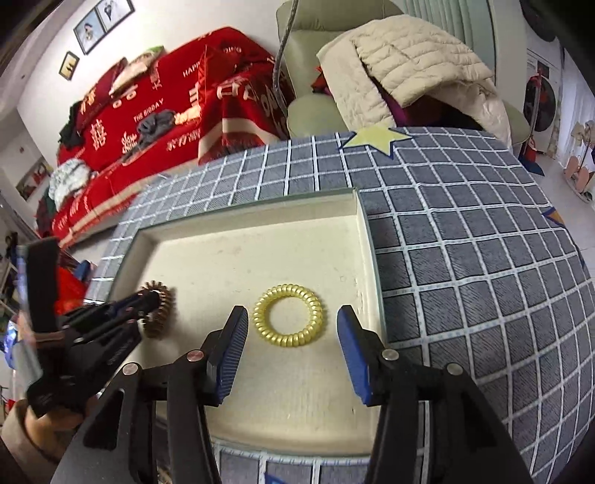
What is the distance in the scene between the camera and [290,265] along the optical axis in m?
0.21

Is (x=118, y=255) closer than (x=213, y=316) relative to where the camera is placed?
No

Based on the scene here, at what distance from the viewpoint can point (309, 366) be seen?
154 millimetres

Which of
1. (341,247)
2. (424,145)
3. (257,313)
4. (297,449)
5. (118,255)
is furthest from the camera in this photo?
(118,255)

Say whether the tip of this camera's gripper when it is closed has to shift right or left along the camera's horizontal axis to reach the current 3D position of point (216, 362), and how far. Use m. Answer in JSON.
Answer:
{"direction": "left", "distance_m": 0.029}

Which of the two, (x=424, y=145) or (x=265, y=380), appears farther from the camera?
(x=424, y=145)

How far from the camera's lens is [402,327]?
0.502 ft

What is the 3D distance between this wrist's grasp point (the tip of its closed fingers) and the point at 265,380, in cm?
6.7

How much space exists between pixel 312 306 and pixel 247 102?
0.80 meters

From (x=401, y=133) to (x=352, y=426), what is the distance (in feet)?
1.27

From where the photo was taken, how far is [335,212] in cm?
22.5

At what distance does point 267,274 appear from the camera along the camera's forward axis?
21.0 cm

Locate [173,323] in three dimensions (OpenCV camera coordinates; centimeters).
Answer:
(-11.9, 7.0, 20.2)

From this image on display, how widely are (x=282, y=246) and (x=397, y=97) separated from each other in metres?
0.47

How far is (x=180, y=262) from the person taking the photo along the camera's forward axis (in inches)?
9.86

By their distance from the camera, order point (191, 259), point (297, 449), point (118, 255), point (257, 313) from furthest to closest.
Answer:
point (118, 255) → point (191, 259) → point (257, 313) → point (297, 449)

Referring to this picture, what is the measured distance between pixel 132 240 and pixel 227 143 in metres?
0.64

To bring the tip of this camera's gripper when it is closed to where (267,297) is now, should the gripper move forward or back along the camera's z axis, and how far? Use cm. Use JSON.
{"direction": "forward", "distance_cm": 5.9}

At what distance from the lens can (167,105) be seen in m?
1.12

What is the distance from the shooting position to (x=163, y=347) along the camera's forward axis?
0.619ft

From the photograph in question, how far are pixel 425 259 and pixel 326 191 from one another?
0.11 meters

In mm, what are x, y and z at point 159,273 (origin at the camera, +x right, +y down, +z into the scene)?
(-163, 24, 250)

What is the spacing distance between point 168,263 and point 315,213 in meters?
0.19

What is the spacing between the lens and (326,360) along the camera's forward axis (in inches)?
6.05

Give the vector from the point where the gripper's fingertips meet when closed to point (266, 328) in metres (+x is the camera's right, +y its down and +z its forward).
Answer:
(-0.020, 0.022, 0.043)

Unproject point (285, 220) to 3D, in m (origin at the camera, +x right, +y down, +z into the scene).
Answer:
(-0.006, -0.035, 0.240)

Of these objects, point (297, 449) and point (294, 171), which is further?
point (294, 171)
